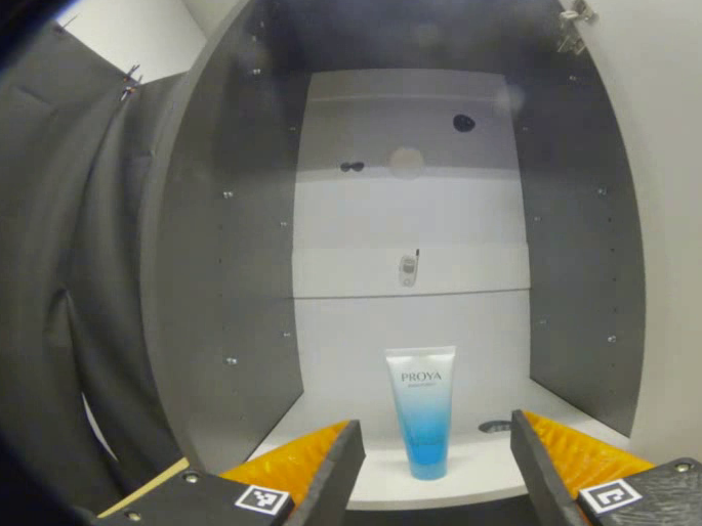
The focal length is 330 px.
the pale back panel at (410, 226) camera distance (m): 0.51
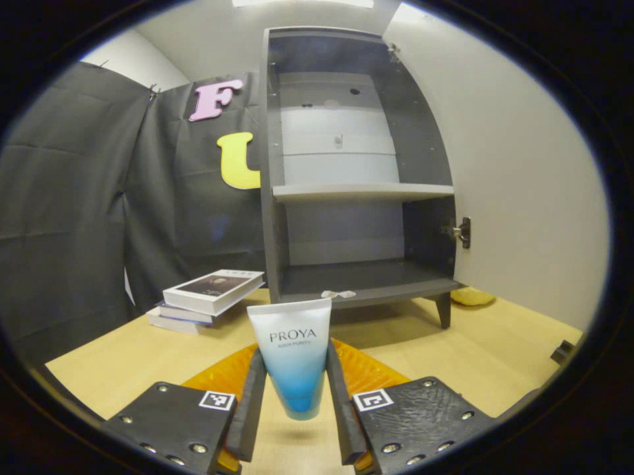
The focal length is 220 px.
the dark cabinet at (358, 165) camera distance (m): 0.64
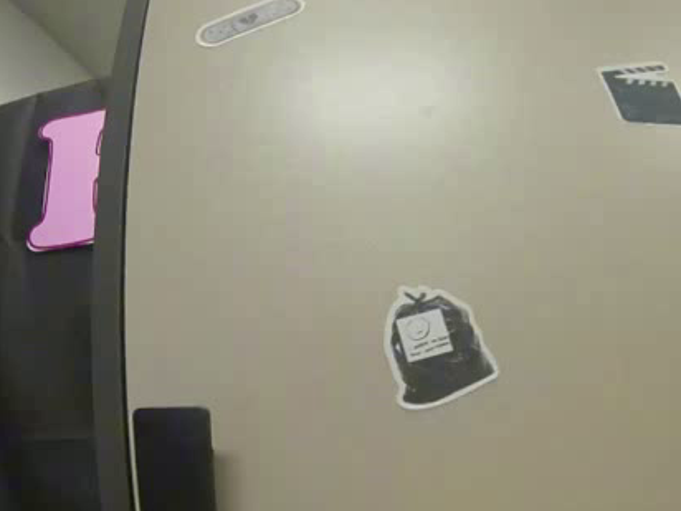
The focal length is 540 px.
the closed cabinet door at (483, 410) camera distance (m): 0.18
